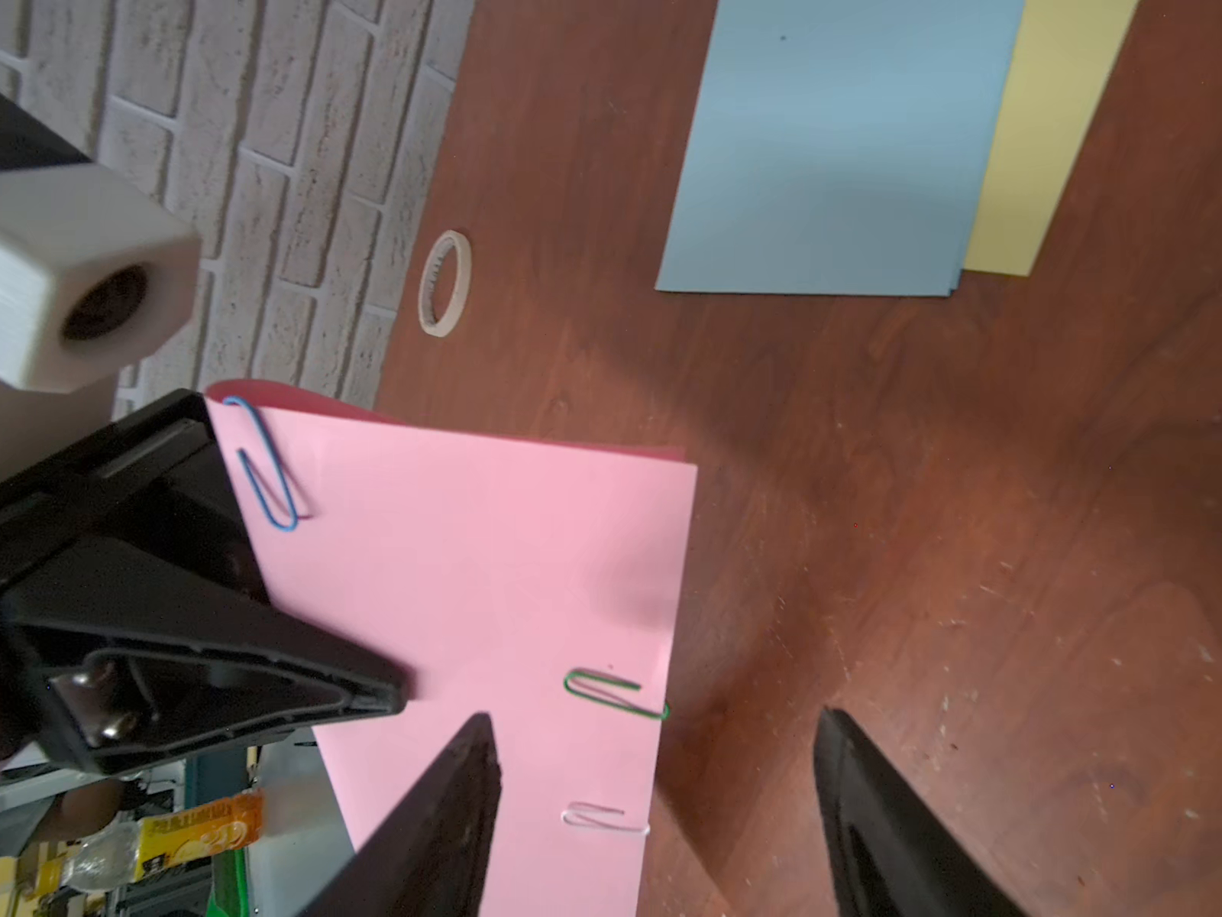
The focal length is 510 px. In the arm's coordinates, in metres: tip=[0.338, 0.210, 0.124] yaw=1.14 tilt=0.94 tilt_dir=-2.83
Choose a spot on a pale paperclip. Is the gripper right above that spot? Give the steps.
Pale paperclip: pixel (605, 818)
Where the gripper would land: (885, 655)
Offset right in the image ≈ -0.068 m
Offset up in the image ≈ -0.048 m
Image right, in the arm's axes = (cos(yaw), sin(yaw)) = (cos(1.14), sin(1.14)) = (0.418, 0.909)
Image up, in the arm's axes = (-sin(yaw), cos(yaw)) = (-0.909, 0.418)
Move = offset right · image right + offset up · image up = -0.068 · (0.418, 0.909) + (-0.048) · (-0.909, 0.418) = (0.015, -0.082) m
Goal = tip + move = (0.338, 0.210) + (0.015, -0.082) = (0.353, 0.128) m
Length of the move = √(0.015² + (-0.082)²) = 0.083 m
Lined up (within 0.02 m)? 0.083 ≥ 0.02, so no
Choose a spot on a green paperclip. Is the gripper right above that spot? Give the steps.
Green paperclip: pixel (617, 695)
Where the gripper would land: (885, 655)
Offset right in the image ≈ -0.042 m
Offset up in the image ≈ -0.004 m
Image right, in the arm's axes = (cos(yaw), sin(yaw)) = (cos(1.14), sin(1.14)) = (0.418, 0.909)
Image up, in the arm's axes = (-sin(yaw), cos(yaw)) = (-0.909, 0.418)
Move = offset right · image right + offset up · image up = -0.042 · (0.418, 0.909) + (-0.004) · (-0.909, 0.418) = (-0.014, -0.040) m
Goal = tip + move = (0.338, 0.210) + (-0.014, -0.040) = (0.324, 0.170) m
Length of the move = √((-0.014)² + (-0.040)²) = 0.042 m
Lined up (within 0.02 m)? 0.042 ≥ 0.02, so no
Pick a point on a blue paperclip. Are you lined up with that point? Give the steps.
Blue paperclip: pixel (266, 468)
Where the gripper would land: (885, 655)
Offset right in the image ≈ -0.085 m
Offset up in the image ≈ 0.050 m
Image right, in the arm's axes = (cos(yaw), sin(yaw)) = (cos(1.14), sin(1.14)) = (0.418, 0.909)
Image up, in the arm's axes = (-sin(yaw), cos(yaw)) = (-0.909, 0.418)
Move = offset right · image right + offset up · image up = -0.085 · (0.418, 0.909) + 0.050 · (-0.909, 0.418) = (-0.081, -0.056) m
Goal = tip + move = (0.338, 0.210) + (-0.081, -0.056) = (0.257, 0.154) m
Length of the move = √((-0.081)² + (-0.056)²) = 0.098 m
Lined up (within 0.02 m)? 0.098 ≥ 0.02, so no
